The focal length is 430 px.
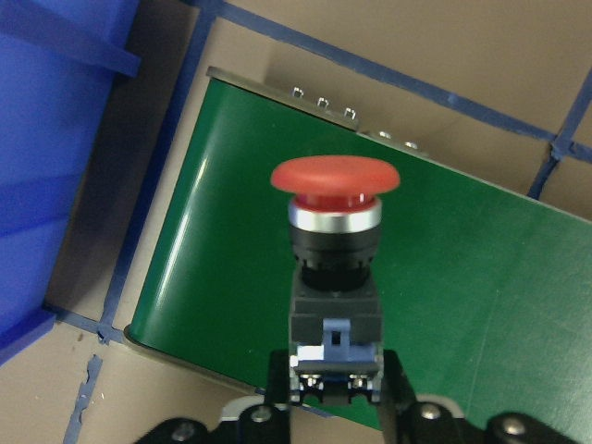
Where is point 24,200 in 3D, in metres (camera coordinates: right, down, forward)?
(-0.143, -0.011, 0.221)

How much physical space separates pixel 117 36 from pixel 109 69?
20 mm

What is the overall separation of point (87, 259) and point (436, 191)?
237mm

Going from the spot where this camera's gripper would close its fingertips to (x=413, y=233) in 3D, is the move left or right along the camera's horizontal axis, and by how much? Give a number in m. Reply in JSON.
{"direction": "right", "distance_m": 0.047}

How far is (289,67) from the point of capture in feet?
0.90

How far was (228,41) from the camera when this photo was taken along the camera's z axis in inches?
10.69

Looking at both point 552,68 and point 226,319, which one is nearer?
point 226,319

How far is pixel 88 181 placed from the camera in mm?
290

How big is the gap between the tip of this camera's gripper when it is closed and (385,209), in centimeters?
9.3

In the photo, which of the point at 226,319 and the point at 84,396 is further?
the point at 84,396

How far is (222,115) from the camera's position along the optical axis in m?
0.21

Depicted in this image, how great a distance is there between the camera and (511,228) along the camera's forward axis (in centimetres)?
21.9

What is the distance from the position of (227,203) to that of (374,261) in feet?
0.27

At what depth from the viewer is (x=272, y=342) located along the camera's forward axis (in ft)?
0.76

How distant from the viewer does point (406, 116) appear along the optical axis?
27.7cm

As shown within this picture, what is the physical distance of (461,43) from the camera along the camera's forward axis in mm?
268

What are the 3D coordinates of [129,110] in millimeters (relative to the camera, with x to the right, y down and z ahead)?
(-112, -73, 281)

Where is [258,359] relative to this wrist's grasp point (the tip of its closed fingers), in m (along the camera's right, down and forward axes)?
(-0.035, 0.017, 0.073)

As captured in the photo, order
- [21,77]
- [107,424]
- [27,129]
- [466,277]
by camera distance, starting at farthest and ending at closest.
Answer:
[107,424] → [466,277] → [27,129] → [21,77]

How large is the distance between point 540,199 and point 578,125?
0.172 feet

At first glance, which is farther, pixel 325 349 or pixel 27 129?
pixel 27 129

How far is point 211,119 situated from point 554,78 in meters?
0.22

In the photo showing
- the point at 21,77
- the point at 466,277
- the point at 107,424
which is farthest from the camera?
the point at 107,424

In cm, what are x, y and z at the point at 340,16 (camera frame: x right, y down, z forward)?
(2.5, -12.8, 26.7)

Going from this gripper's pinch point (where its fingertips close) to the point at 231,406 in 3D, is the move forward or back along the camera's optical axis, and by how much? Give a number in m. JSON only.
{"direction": "back", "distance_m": 0.038}

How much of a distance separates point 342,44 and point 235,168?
117mm

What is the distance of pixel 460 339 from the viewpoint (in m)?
0.23
